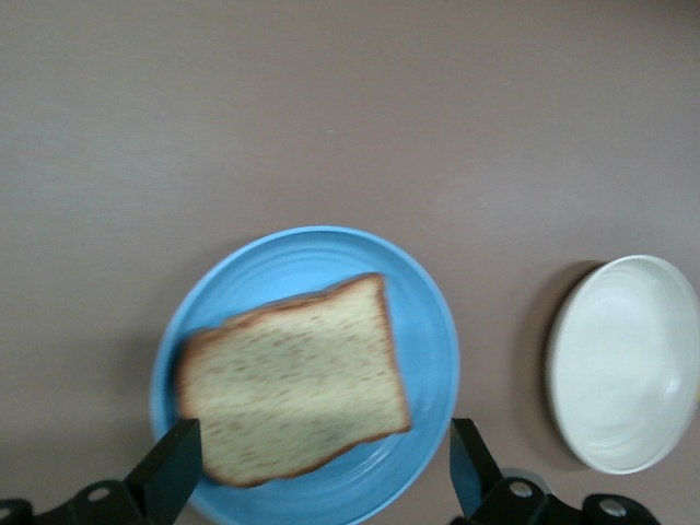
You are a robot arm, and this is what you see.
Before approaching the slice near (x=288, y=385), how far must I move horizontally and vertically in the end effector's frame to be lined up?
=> 0.031 m to the left and 0.020 m down.
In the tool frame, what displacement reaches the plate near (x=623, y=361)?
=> 0.274 m to the right, 0.051 m down and 0.244 m forward.
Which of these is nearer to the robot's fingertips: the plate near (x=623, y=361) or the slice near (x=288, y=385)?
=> The slice.
